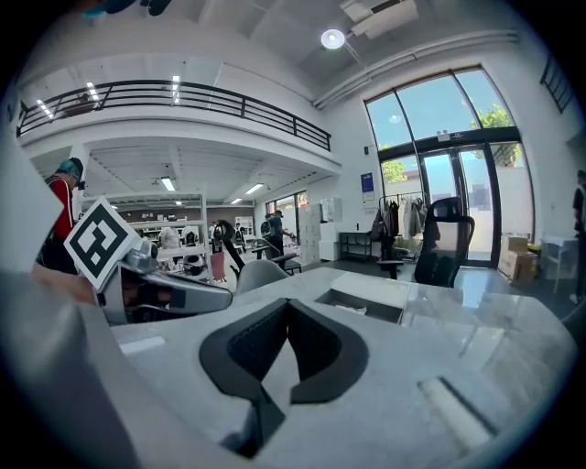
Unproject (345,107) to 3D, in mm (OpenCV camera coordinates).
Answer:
(1635, -3740, 3159)

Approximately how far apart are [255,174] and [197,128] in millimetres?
2056

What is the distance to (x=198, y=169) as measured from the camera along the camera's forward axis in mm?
3026

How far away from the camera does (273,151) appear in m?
2.347

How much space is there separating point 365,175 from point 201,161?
3973 mm

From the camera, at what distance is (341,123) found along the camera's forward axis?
132.47 inches

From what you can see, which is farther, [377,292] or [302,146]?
[302,146]

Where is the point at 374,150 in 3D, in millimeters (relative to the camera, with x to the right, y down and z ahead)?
(2054, -1997, 2801)

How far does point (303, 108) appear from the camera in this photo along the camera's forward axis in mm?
3230

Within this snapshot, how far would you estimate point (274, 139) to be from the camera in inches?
92.41

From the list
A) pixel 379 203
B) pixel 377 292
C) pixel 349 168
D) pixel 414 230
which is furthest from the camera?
pixel 349 168

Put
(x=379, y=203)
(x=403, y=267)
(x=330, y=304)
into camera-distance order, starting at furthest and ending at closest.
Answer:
(x=379, y=203) → (x=403, y=267) → (x=330, y=304)

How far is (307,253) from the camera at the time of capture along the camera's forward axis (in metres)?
4.169

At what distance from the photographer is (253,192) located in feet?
15.808

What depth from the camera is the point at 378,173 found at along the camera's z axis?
9.243ft

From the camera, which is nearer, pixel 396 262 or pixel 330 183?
pixel 396 262

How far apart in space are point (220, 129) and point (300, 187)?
3.405 metres

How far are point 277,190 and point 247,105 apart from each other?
10.861ft

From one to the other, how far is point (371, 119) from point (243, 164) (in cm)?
368.7

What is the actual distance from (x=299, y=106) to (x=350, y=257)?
14.657ft

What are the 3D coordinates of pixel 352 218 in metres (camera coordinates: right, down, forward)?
(1.610, -0.354, 3.417)

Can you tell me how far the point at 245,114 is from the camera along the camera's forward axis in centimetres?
221.6

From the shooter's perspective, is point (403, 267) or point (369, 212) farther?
point (369, 212)
